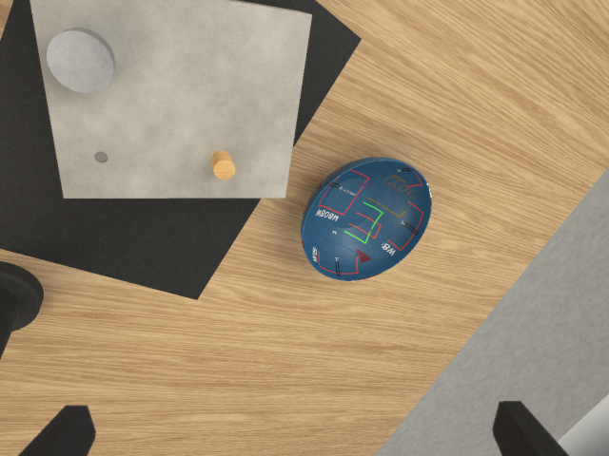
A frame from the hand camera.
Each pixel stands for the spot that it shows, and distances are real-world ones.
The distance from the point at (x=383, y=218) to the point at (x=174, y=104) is 0.31 m.
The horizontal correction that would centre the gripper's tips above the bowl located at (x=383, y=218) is 0.24 m.
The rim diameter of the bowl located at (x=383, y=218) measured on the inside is 0.17 m.
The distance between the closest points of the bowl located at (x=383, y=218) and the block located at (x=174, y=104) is 0.03 m.
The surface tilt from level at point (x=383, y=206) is 30 degrees.
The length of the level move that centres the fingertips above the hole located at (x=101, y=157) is 0.10 m.
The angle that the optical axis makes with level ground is 53 degrees.
